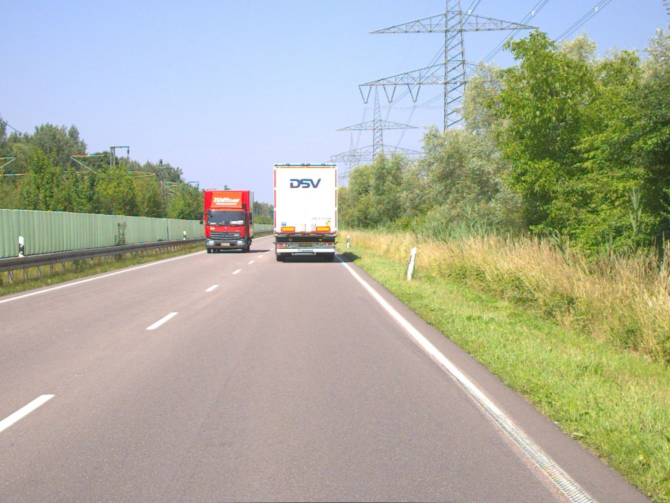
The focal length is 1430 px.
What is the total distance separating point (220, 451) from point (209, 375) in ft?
15.4

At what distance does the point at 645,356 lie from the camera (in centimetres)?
1684

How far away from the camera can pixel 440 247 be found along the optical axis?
44922mm

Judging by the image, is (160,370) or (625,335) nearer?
(160,370)

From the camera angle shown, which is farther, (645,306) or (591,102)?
(591,102)

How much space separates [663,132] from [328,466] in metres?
18.0

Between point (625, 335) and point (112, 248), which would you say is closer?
point (625, 335)

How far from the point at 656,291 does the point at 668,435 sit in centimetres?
880

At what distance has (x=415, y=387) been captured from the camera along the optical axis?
1353 centimetres

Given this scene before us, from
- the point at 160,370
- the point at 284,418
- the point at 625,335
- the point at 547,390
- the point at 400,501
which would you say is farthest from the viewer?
the point at 625,335

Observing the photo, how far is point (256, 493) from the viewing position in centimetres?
820

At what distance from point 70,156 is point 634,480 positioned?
188 ft

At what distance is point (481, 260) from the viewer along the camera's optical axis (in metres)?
35.0

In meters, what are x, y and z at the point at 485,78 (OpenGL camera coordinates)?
(6.80, 7.75, -64.84)

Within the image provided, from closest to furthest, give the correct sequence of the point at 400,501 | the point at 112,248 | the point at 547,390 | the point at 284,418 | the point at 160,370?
the point at 400,501
the point at 284,418
the point at 547,390
the point at 160,370
the point at 112,248

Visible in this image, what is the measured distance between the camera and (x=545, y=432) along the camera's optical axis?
1062cm

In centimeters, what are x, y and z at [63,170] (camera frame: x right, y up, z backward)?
(-1186, 352, -6274)

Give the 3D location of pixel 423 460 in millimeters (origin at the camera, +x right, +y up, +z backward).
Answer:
(581, -1364, -9459)

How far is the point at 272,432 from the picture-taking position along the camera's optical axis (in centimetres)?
1069

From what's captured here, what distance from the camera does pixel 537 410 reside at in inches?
471

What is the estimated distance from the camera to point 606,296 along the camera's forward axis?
20.2 m

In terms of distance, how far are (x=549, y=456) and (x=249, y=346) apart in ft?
29.5

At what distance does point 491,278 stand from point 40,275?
12576 mm
